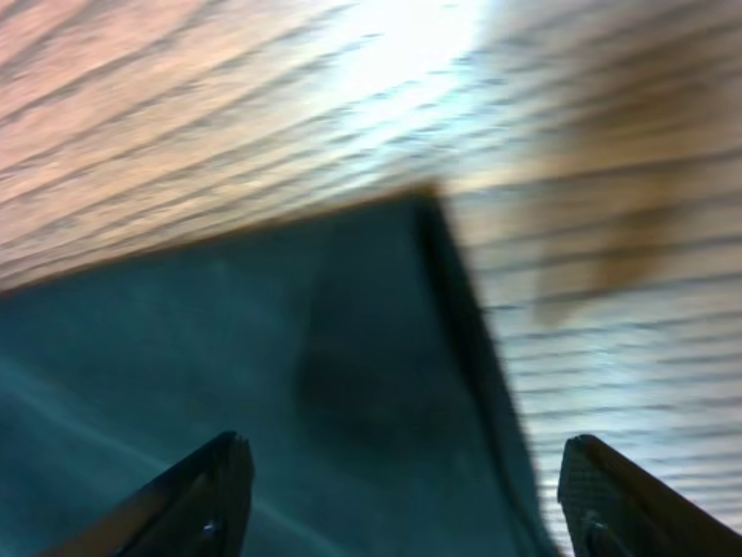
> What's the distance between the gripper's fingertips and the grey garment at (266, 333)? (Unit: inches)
2.4 in
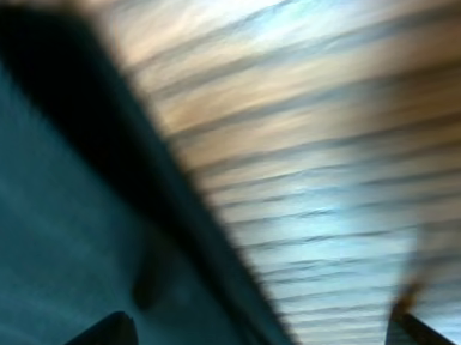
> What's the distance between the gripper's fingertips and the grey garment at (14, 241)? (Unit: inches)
3.0 in
